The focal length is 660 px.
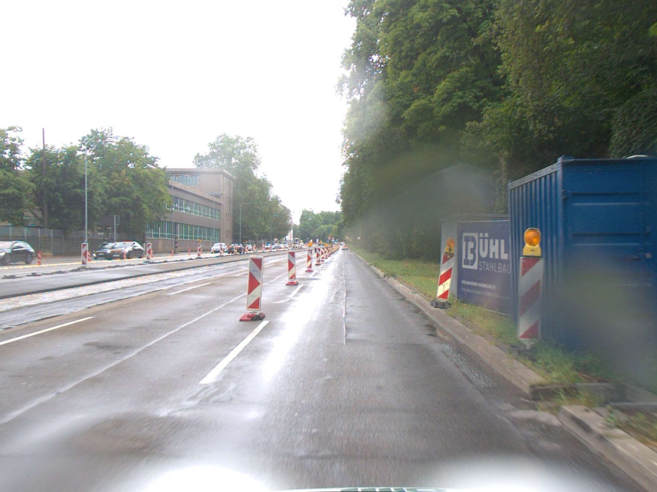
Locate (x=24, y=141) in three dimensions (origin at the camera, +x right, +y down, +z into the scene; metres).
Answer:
(-27.20, -8.98, 60.74)

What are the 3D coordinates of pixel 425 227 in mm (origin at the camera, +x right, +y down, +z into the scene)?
(6400, -1168, 43376)

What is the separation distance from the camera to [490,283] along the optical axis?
541 inches

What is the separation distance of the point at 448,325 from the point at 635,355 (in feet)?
16.6

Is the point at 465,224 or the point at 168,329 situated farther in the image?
the point at 465,224

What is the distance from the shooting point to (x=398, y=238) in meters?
51.4

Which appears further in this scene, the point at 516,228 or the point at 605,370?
the point at 516,228

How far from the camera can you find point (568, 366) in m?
7.13

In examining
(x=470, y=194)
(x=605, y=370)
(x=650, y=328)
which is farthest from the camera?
(x=470, y=194)

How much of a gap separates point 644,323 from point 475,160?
595 inches

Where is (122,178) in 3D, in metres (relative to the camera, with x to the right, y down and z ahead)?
(-23.07, -7.28, 75.69)

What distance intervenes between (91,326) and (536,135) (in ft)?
42.0

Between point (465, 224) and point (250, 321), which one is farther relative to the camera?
point (465, 224)

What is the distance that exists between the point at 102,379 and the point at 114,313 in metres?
7.21

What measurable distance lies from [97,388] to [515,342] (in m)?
5.49

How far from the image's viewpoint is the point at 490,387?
23.7ft

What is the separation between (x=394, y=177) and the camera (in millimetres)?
52235

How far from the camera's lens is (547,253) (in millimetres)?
8828

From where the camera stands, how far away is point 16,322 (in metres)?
12.9

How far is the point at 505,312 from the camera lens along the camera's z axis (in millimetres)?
13093

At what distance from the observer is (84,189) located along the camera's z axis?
65454 mm

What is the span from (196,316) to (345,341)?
14.8ft

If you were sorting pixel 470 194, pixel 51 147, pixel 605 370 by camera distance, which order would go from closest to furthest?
pixel 605 370, pixel 470 194, pixel 51 147
